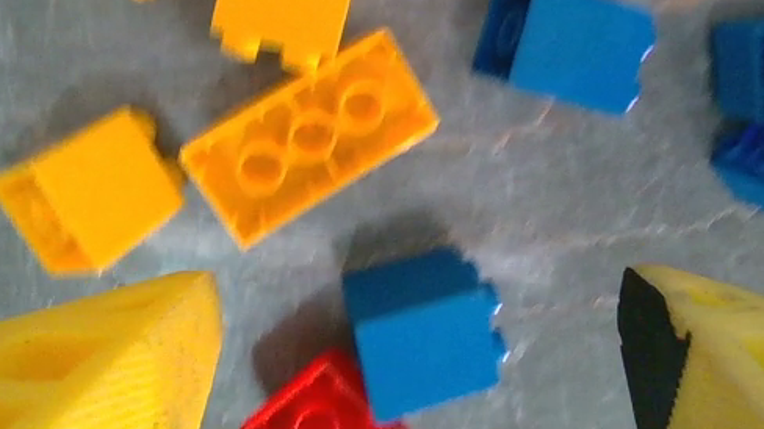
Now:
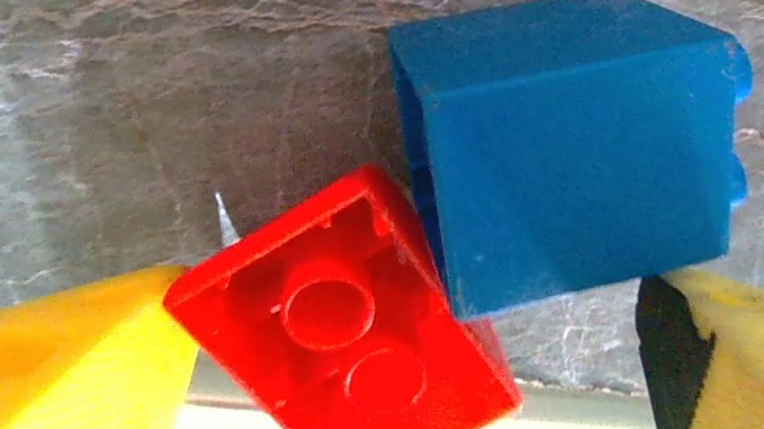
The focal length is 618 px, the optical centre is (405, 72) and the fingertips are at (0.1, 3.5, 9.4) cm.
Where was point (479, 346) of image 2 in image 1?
out of view
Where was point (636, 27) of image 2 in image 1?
[448, 280]
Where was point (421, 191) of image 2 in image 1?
[357, 362]
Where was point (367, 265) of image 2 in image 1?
[333, 404]
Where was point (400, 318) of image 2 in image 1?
[353, 428]
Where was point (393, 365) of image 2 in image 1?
out of view
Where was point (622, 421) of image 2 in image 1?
out of view
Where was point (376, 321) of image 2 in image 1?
out of view
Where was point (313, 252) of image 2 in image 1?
[306, 401]
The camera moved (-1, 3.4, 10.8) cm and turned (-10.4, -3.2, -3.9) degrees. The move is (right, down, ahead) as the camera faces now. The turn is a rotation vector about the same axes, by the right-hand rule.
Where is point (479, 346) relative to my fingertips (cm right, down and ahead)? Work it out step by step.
Match in image 1: out of view, so can't triangulate
Depth by eye ≈ 9.1 cm
Right of the camera = (x − centre x) × depth ÷ focal length = (479 − 405) × 9.1 ÷ 618 = 1.1 cm
Down from the camera = (y − centre y) × depth ÷ focal length = (346 − 72) × 9.1 ÷ 618 = 4.0 cm
From the fingertips = (right, down, depth) − fingertips = (1.1, 4.0, 9.1) − (0.1, 3.5, 9.4) = (1.0, 0.5, -0.3) cm
Would the fingertips close on that exact spot? yes
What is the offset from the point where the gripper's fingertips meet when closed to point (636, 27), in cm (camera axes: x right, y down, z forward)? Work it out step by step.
Match in image 1: (448, 280)
Lens distortion: small
With the camera's turn undone = (448, 280) rotated by (10.4, 3.2, 3.9) degrees = (470, 165)
Parallax in x = 470 − 636 = -166 px
Pixels from centre = 470 − 405 = 65 px
Depth = (focal length × move right − pixels from centre × move ahead) ÷ parallax = (618 × (-1) − 65 × 10.8) ÷ (-166) = (-618 − 702) ÷ (-166) = -1320 ÷ (-166) = 8.0 cm
Right of the camera = (x − centre x) × depth ÷ focal length = (636 − 405) × 8.0 ÷ 618 = 3.0 cm
Down from the camera = (y − centre y) × depth ÷ focal length = (27 − 72) × 8.0 ÷ 618 = -0.6 cm
From the fingertips = (right, down, depth) − fingertips = (3.0, -0.6, 8.0) − (0.1, 3.5, 9.4) = (2.9, -4.1, -1.4) cm
Would the fingertips close on that exact spot? no
